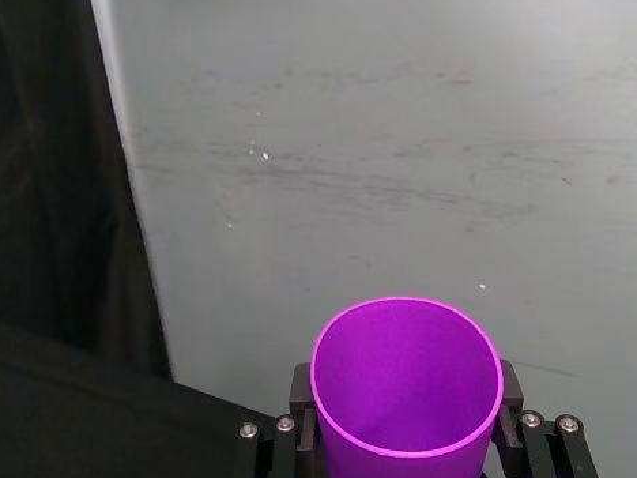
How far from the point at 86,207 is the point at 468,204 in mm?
627

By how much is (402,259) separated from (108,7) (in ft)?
2.07

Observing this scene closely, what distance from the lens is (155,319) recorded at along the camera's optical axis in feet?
3.32

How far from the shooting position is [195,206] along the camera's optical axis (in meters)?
0.89

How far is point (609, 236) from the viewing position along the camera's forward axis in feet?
1.72

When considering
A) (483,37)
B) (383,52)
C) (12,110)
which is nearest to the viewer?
(483,37)

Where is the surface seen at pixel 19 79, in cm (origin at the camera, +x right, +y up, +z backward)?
(-42.9, 23.0, -79.4)

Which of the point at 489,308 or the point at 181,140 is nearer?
the point at 489,308

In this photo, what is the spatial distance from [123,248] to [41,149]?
0.21m

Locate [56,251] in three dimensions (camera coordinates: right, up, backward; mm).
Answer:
(-408, -18, -873)

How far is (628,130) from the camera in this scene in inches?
19.15

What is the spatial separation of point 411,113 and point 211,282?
18.51 inches

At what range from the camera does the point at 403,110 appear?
2.036 feet

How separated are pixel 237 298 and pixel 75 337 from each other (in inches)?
10.77

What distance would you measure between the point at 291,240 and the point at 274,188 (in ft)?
0.26

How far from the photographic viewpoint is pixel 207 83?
0.80 meters

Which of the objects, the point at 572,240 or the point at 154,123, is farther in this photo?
the point at 154,123

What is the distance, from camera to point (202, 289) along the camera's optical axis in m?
0.94

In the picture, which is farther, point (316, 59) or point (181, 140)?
point (181, 140)

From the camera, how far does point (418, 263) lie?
67.0 centimetres

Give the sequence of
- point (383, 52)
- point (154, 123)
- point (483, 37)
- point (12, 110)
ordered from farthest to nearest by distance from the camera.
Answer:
point (154, 123) → point (12, 110) → point (383, 52) → point (483, 37)

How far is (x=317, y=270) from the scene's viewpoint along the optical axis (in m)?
0.77

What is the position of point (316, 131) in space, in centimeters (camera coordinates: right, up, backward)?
(-0.2, 14.2, -70.4)
